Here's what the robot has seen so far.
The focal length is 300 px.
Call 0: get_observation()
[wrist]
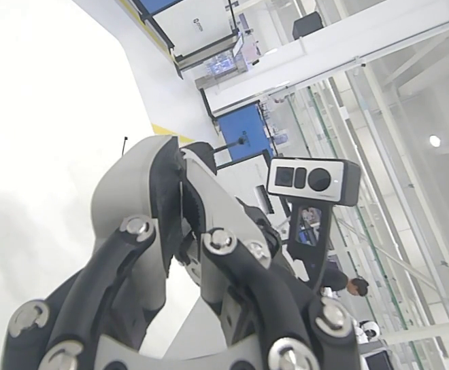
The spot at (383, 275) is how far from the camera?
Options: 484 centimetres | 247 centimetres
484 centimetres

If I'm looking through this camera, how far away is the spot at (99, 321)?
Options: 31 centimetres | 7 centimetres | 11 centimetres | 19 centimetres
7 centimetres

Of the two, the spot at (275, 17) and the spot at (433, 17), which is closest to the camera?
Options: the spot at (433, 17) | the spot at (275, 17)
the spot at (433, 17)

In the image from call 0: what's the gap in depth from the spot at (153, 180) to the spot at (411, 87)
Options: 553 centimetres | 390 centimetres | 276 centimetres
390 centimetres

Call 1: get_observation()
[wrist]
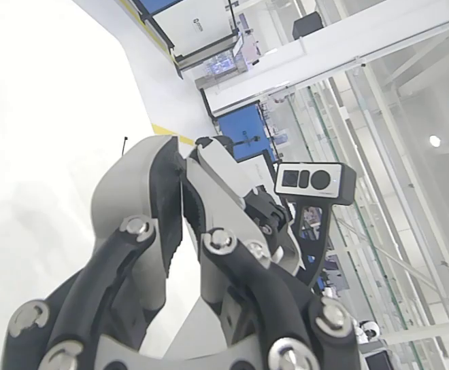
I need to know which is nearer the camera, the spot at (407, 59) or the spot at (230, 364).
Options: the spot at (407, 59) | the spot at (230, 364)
the spot at (230, 364)

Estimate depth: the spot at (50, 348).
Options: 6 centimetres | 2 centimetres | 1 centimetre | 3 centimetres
6 centimetres

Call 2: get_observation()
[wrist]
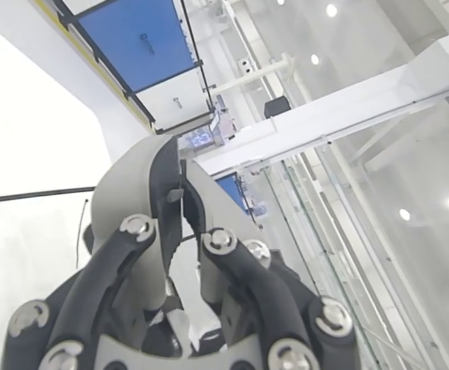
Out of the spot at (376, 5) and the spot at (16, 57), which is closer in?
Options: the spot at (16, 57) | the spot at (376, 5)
the spot at (16, 57)

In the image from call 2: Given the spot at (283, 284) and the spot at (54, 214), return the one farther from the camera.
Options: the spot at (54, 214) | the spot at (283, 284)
the spot at (54, 214)

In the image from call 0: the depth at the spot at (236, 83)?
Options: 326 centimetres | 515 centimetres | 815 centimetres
326 centimetres

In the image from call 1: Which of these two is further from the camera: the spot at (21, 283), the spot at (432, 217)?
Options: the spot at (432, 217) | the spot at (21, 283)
the spot at (432, 217)

